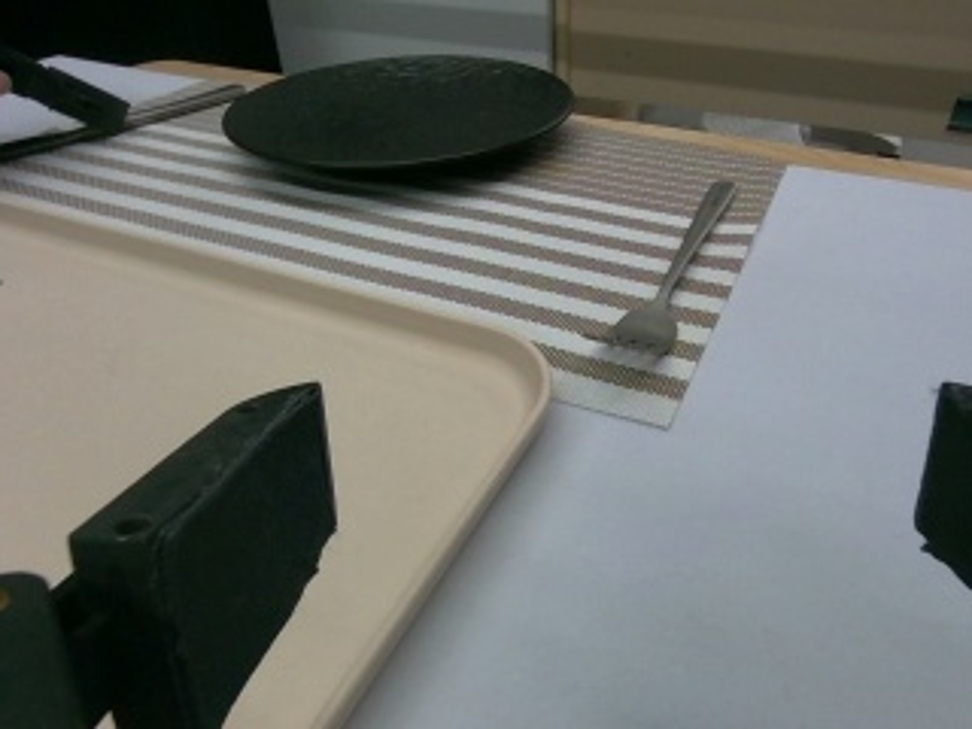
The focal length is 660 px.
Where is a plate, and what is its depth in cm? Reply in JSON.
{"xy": [402, 113], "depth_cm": 42.3}
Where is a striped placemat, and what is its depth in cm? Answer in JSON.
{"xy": [523, 241], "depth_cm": 30.7}
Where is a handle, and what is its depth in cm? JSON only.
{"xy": [718, 195], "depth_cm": 34.1}
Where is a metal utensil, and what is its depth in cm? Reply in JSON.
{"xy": [642, 332], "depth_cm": 25.0}
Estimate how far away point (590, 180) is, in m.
0.362
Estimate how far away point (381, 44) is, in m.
1.540
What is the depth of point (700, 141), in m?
0.463
